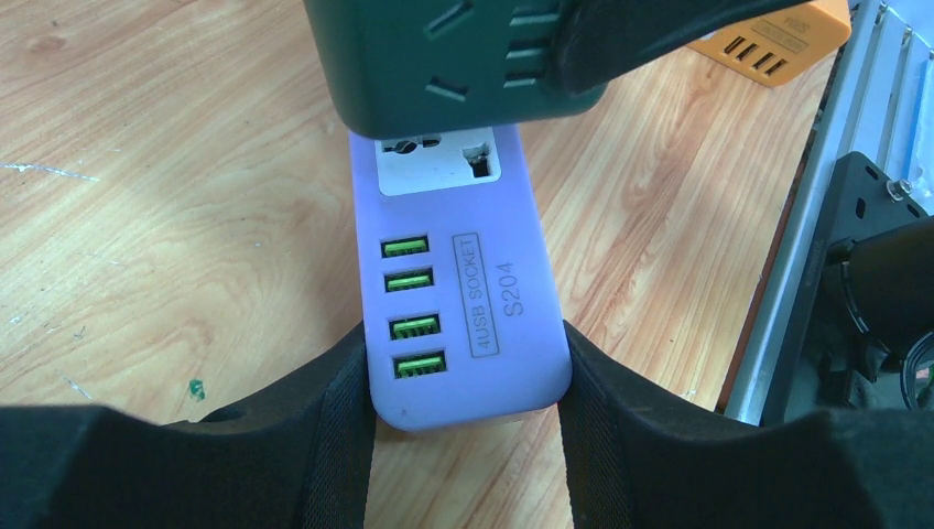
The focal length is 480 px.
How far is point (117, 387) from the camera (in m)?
0.124
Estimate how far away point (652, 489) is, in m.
0.067
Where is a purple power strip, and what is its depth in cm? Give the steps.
Location: (500, 377)
Endpoints: (361, 284), (550, 266)
Span in the image = √((550 − 361)² + (284 − 266)²) = 190 px
True span ≈ 4.8 cm
Distance from the camera = focal length × true span / span in the image = 480 × 4.8 / 190 = 12.1 cm
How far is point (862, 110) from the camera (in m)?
0.321
